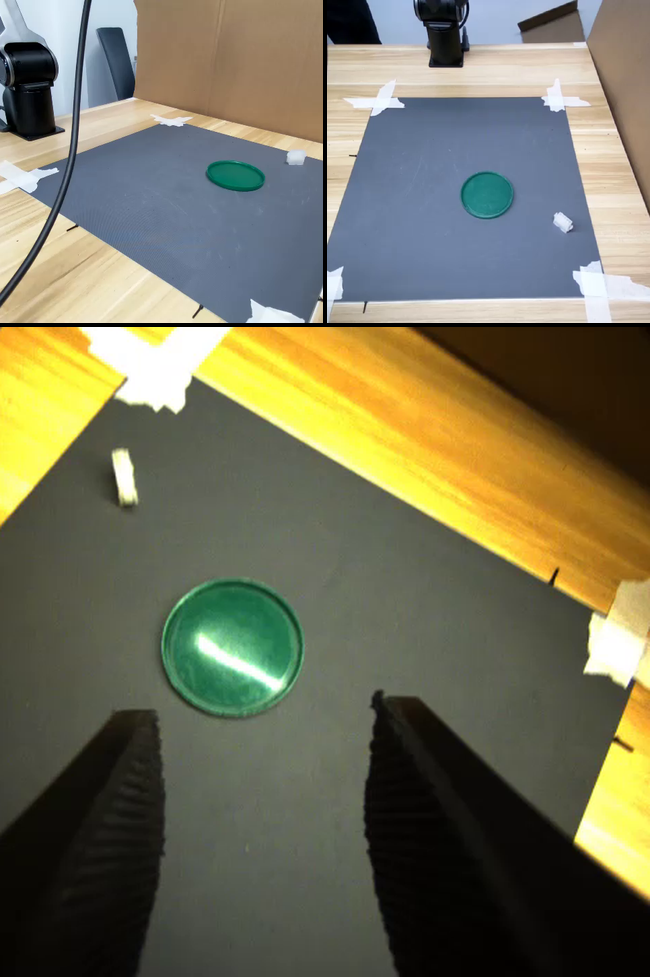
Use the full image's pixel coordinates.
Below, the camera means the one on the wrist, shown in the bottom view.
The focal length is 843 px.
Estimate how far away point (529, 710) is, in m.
0.41
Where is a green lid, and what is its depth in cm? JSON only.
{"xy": [231, 649], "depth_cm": 39.6}
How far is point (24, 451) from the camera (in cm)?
41.4
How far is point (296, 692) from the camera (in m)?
0.39
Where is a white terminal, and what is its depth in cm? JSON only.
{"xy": [129, 476], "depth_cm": 39.3}
